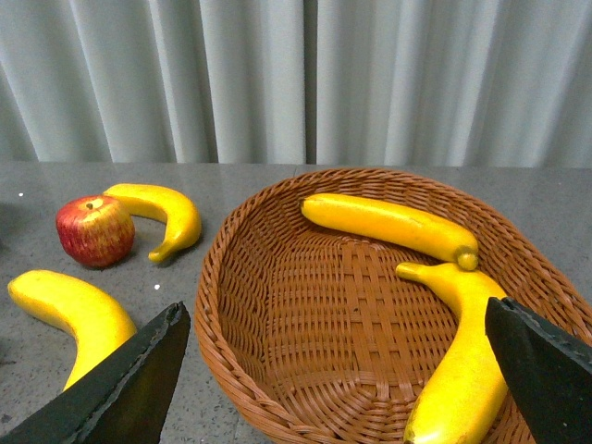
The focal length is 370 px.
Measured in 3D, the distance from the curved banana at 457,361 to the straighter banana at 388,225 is 16.8 cm.
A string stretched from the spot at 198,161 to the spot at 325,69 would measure 27.6 cm.
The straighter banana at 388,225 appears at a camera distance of 37.0 cm.
